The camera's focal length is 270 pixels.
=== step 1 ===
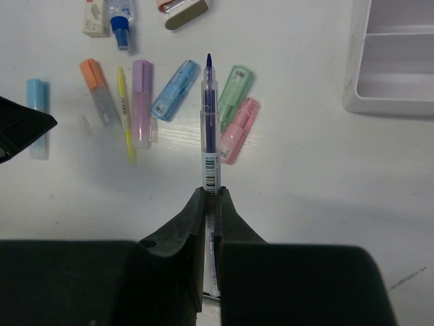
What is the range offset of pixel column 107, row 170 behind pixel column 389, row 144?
82 millimetres
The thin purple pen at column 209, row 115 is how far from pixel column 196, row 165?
220 millimetres
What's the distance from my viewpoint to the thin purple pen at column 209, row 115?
126 millimetres
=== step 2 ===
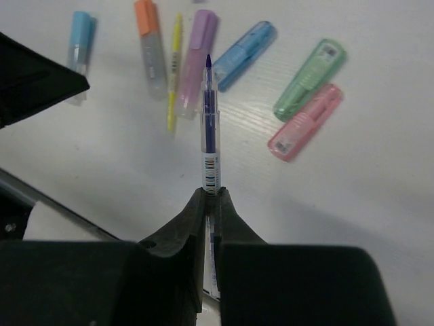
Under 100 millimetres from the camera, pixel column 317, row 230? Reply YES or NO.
NO
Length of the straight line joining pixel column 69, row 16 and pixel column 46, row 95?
215 millimetres
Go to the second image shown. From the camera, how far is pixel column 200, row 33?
281 millimetres
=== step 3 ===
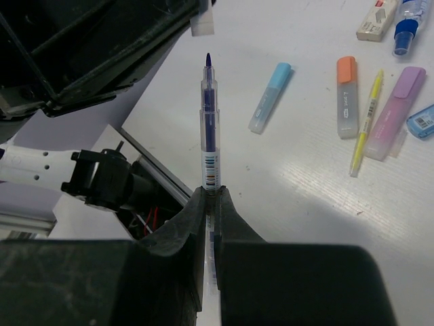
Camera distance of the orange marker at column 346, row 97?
340 millimetres
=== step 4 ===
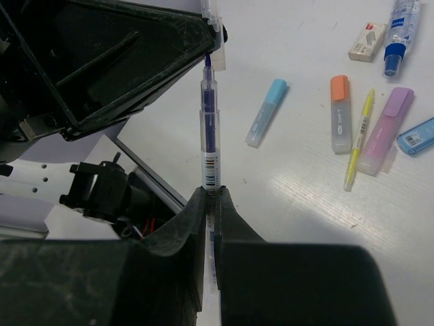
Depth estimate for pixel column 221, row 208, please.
111 millimetres
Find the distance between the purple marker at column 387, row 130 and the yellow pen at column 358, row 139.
32 millimetres
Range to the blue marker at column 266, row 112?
423 millimetres
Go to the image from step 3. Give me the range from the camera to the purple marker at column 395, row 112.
300 millimetres
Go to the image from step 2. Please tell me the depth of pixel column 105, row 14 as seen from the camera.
340 millimetres
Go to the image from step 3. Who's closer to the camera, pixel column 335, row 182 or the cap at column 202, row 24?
the cap at column 202, row 24
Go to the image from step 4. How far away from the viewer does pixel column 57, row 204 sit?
370 millimetres
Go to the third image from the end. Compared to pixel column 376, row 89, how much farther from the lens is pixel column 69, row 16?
121 millimetres
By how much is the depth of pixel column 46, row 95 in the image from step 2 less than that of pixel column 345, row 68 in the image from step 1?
85 millimetres
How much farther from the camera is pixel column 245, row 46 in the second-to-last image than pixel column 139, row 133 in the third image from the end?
178 millimetres
